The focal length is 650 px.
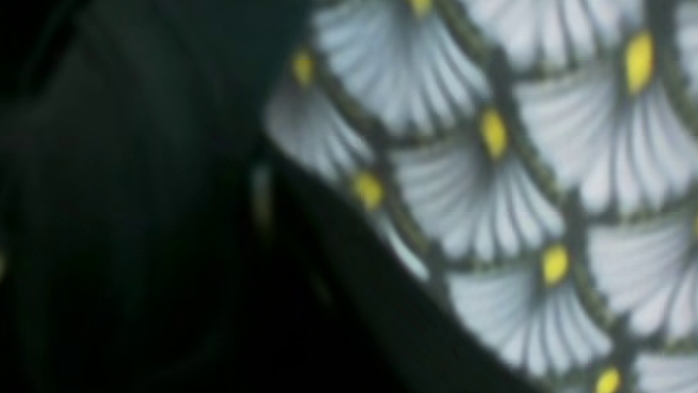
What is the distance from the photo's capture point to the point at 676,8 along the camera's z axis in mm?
120

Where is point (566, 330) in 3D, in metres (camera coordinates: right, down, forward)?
(0.044, 0.028, 0.149)

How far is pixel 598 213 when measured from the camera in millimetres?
137

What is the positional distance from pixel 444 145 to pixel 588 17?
3.2 cm

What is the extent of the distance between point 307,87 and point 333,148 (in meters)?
0.014

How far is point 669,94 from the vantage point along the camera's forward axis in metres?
0.126

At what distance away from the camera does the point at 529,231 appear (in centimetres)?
13.9

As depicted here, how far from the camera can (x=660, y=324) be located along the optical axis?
5.77 inches

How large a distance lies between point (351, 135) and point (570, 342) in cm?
6.5

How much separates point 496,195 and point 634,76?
0.102ft

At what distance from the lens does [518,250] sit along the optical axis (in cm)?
14.1

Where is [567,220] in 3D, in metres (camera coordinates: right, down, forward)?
(0.041, 0.005, 0.138)

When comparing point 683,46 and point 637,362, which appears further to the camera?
point 637,362

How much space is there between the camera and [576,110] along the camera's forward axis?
12.8 centimetres

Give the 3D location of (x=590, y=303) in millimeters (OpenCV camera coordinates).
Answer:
(47, 22, 145)

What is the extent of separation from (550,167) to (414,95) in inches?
1.14

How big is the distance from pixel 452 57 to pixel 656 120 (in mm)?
37

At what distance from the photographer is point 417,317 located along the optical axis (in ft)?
0.244

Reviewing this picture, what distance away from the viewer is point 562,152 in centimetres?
13.2

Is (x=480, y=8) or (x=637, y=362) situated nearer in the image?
(x=480, y=8)
